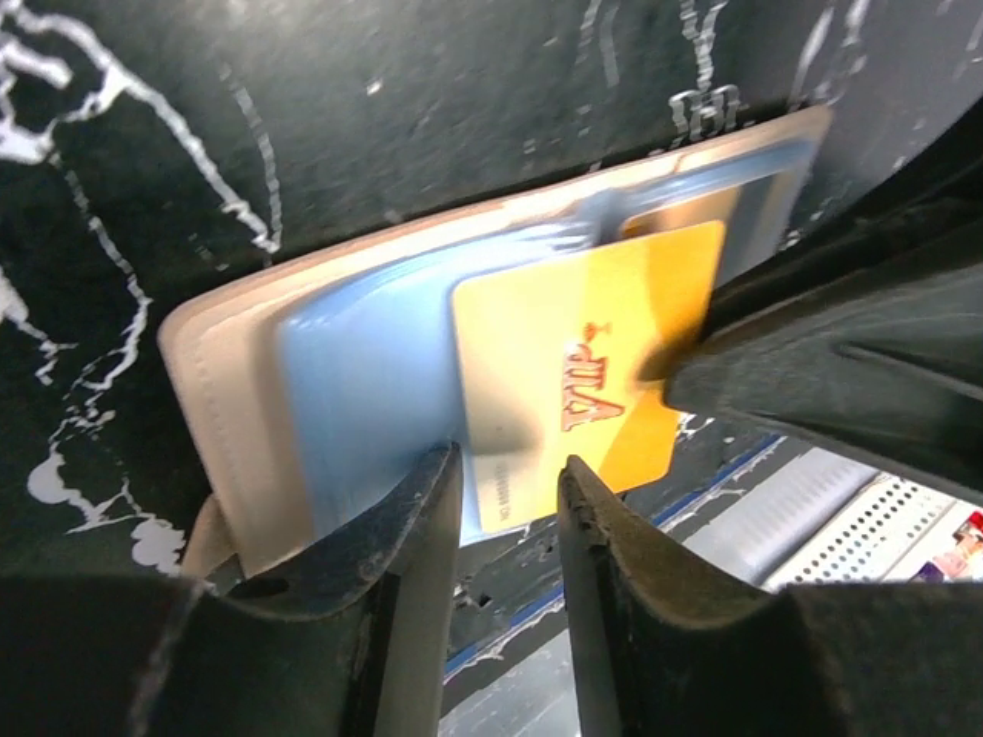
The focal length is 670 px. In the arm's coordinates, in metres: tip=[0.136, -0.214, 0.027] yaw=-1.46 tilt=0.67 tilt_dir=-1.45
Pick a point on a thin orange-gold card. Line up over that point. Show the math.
Thin orange-gold card: at (569, 323)
Where the gripper would land: (503, 453)
Error right in the picture ~ 0.017 m
Error up in the picture ~ 0.030 m
Picture right, in the arm's axes = (cos(yaw), sin(yaw)) = (cos(-1.46), sin(-1.46)) = (0.111, -0.994)
Picture up, in the arm's axes = (-sin(yaw), cos(yaw)) = (0.994, 0.111)
Move = error right * picture right + error up * picture up = 0.017 * (0.111, -0.994) + 0.030 * (0.994, 0.111) = (0.032, -0.014) m
New position = tip + move = (0.136, -0.214) + (0.032, -0.014) = (0.168, -0.228) m
Length of the move = sqrt(0.032**2 + (-0.014)**2) = 0.035 m
Lined up before moving (within 0.02 m)? 0.035 >= 0.02, so no
